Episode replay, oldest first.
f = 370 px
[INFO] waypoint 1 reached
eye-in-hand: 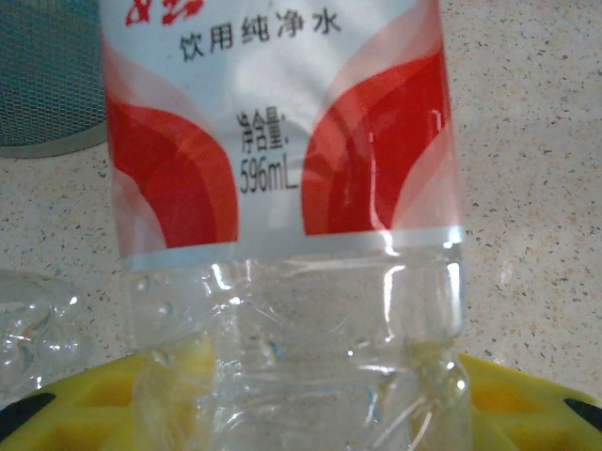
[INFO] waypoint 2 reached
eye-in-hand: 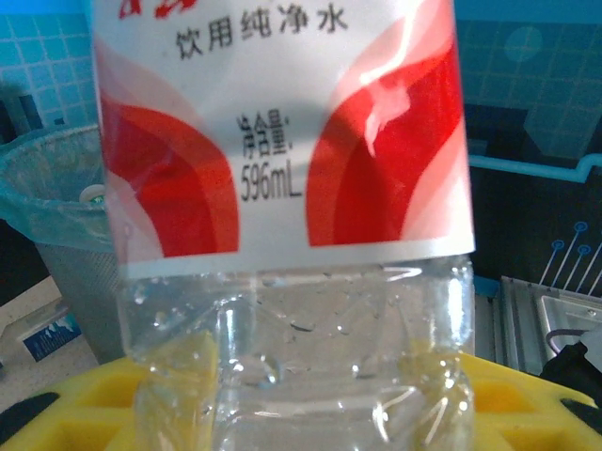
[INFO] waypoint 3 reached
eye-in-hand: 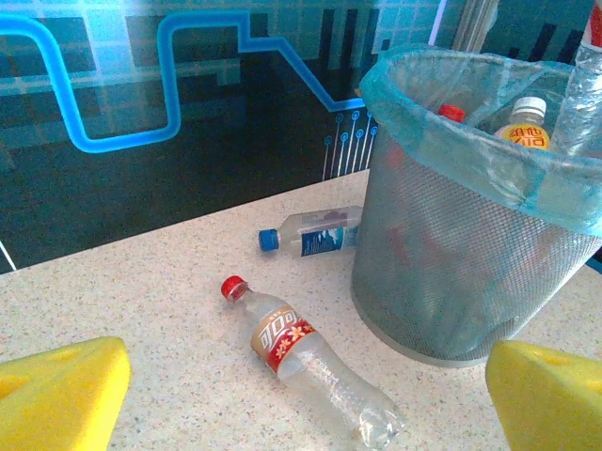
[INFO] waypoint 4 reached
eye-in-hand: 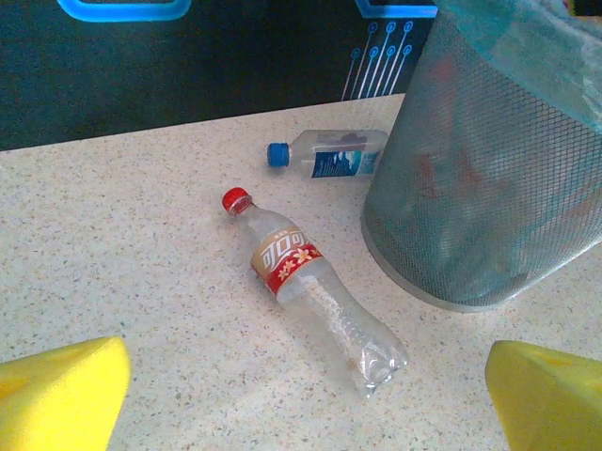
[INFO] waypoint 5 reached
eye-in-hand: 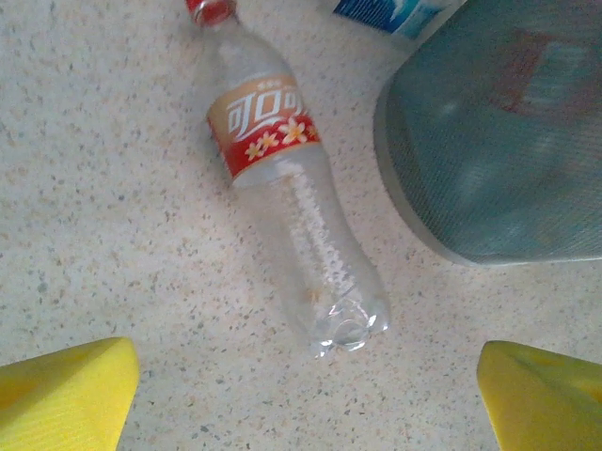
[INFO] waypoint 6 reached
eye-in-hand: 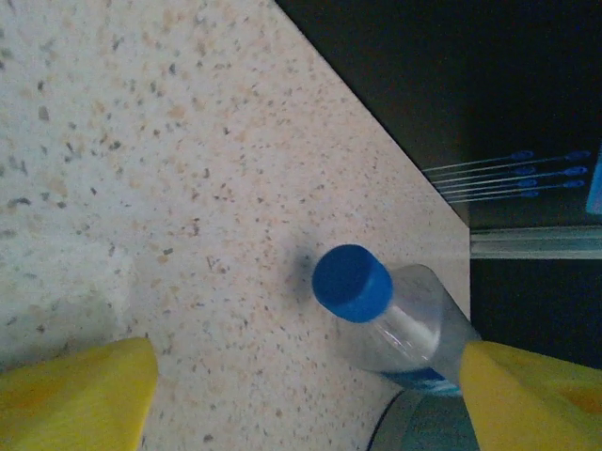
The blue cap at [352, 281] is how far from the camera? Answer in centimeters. 14.9cm
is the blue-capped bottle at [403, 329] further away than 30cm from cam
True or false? false
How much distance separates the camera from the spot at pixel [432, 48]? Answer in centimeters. 19.3cm
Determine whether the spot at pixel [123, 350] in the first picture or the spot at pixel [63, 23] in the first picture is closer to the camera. the spot at pixel [63, 23] in the first picture
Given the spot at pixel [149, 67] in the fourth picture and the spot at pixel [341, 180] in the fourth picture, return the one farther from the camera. the spot at pixel [341, 180] in the fourth picture
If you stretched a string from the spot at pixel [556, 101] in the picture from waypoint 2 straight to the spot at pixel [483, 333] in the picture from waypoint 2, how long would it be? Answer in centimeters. 35.6cm
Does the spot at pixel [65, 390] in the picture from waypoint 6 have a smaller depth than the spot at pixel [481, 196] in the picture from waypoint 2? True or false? true
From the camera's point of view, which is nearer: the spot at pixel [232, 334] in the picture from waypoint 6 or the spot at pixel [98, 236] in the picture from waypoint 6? the spot at pixel [98, 236] in the picture from waypoint 6
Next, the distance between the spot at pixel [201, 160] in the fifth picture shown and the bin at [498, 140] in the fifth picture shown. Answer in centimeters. 18.9cm
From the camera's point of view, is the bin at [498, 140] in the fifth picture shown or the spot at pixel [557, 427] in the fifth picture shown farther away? the bin at [498, 140] in the fifth picture shown
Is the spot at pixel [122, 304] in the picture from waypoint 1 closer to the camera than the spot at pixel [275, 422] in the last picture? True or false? false
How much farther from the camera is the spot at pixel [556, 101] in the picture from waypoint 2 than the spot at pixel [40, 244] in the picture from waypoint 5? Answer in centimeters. 31.0cm
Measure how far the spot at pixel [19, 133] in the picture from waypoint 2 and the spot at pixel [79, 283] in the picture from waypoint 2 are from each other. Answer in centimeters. 35.3cm
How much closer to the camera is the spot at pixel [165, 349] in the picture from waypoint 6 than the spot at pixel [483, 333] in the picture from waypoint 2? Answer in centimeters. 45.8cm
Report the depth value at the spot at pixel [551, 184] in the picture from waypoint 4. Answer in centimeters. 25.6cm
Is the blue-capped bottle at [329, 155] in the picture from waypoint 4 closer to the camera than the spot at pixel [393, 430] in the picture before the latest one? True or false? false
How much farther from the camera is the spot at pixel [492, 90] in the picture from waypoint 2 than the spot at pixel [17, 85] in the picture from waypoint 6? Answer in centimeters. 44.2cm
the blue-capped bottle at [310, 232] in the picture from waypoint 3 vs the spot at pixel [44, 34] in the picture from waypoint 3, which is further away the blue-capped bottle at [310, 232] in the picture from waypoint 3
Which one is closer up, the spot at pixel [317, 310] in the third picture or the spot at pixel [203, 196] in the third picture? the spot at pixel [317, 310] in the third picture
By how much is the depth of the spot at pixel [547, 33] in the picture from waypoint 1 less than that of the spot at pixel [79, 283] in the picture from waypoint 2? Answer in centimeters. 10.1cm
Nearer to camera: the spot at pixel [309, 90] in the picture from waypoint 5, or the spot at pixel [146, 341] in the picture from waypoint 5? the spot at pixel [146, 341] in the picture from waypoint 5
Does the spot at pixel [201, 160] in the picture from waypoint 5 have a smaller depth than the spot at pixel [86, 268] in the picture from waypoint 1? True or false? false
